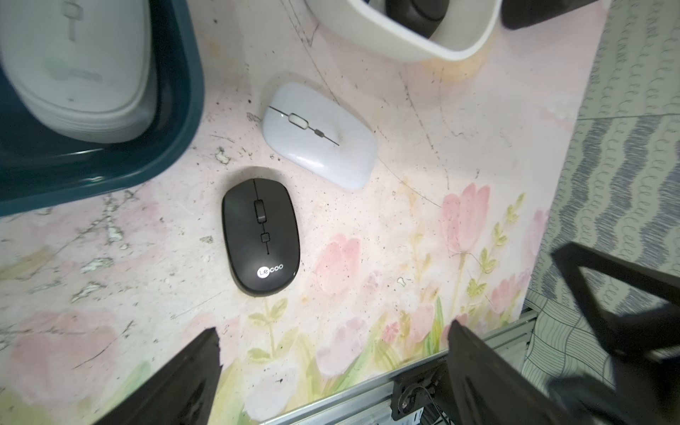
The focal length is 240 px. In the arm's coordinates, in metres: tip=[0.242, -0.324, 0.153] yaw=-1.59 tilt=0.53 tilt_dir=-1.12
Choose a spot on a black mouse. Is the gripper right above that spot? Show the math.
Black mouse: pixel (258, 214)
Going straight down, the gripper lands at: (269, 243)
Gap right in the image ~ -0.006 m
Gap up in the image ~ 0.022 m
Image right, in the arm's axes = (cos(yaw), sin(yaw)) = (cos(-1.59), sin(-1.59)) = (-0.019, -1.000)
Image up, in the arm's axes = (-sin(yaw), cos(yaw)) = (1.000, -0.019)
Move = gap right * image right + gap up * image up = -0.006 * (-0.019, -1.000) + 0.022 * (1.000, -0.019) = (0.022, 0.006) m
Target = tip + move = (0.242, -0.324) + (0.022, 0.006) = (0.264, -0.318) m
Distance to move = sqrt(0.022**2 + 0.006**2) = 0.023 m
Lined up (within 0.02 m)? 0.023 >= 0.02, so no
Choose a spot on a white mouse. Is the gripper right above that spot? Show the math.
White mouse: pixel (312, 131)
Going straight down, the gripper lands at: (269, 243)
Gap right in the image ~ 0.039 m
Gap up in the image ~ 0.081 m
Image right, in the arm's axes = (cos(yaw), sin(yaw)) = (cos(-1.59), sin(-1.59)) = (-0.019, -1.000)
Image up, in the arm's axes = (-sin(yaw), cos(yaw)) = (1.000, -0.019)
Move = gap right * image right + gap up * image up = 0.039 * (-0.019, -1.000) + 0.081 * (1.000, -0.019) = (0.080, -0.041) m
Target = tip + move = (0.242, -0.324) + (0.080, -0.041) = (0.322, -0.365) m
Distance to move = sqrt(0.080**2 + (-0.041)**2) = 0.090 m
Lined up (within 0.02 m)? 0.090 >= 0.02, so no
